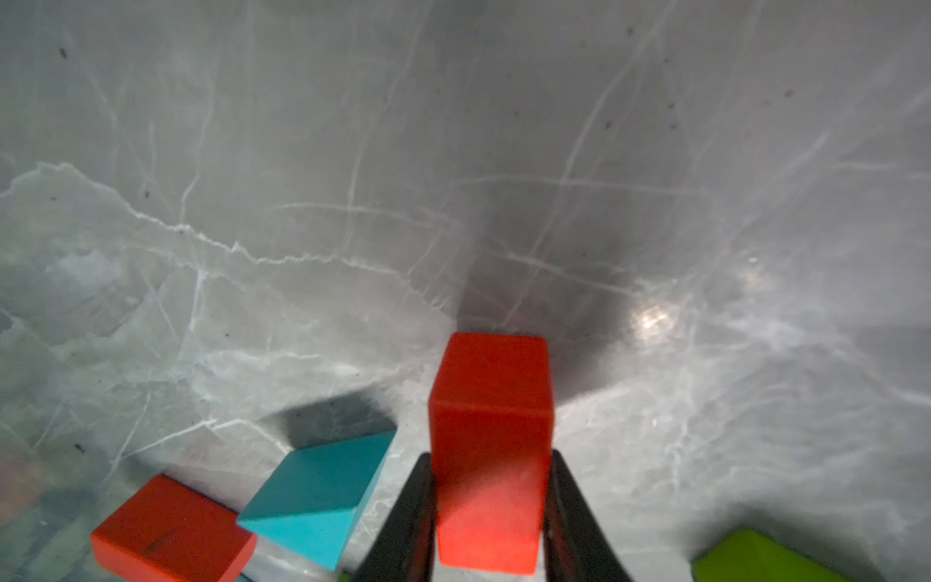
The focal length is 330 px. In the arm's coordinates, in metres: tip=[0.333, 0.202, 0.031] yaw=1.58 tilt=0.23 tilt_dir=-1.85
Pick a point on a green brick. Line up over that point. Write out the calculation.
Green brick: pixel (748, 556)
Going straight down, the gripper lands at: (476, 471)
Error right in the image ≈ 0.088 m
Error up in the image ≈ -0.035 m
Image right, in the arm's axes = (cos(yaw), sin(yaw)) = (cos(1.58), sin(1.58)) = (-0.009, 1.000)
Image up, in the arm's axes = (-sin(yaw), cos(yaw)) = (-1.000, -0.009)
Move = error right · image right + error up · image up = 0.088 · (-0.009, 1.000) + (-0.035) · (-1.000, -0.009) = (0.034, 0.088) m
New position = tip + move = (0.333, 0.202) + (0.034, 0.088) = (0.367, 0.290) m
Distance to move = √(0.034² + 0.088²) = 0.094 m
Lined up already (within 0.02 m)? 0.094 ≥ 0.02, so no
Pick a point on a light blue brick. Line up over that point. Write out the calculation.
Light blue brick: pixel (305, 510)
Going straight down, the gripper lands at: (476, 471)
Error right in the image ≈ -0.055 m
Error up in the image ≈ -0.021 m
Image right, in the arm's axes = (cos(yaw), sin(yaw)) = (cos(1.58), sin(1.58)) = (-0.009, 1.000)
Image up, in the arm's axes = (-sin(yaw), cos(yaw)) = (-1.000, -0.009)
Move = error right · image right + error up · image up = -0.055 · (-0.009, 1.000) + (-0.021) · (-1.000, -0.009) = (0.021, -0.055) m
New position = tip + move = (0.333, 0.202) + (0.021, -0.055) = (0.354, 0.147) m
Distance to move = √(0.021² + (-0.055)²) = 0.059 m
Lined up already (within 0.02 m)? 0.059 ≥ 0.02, so no
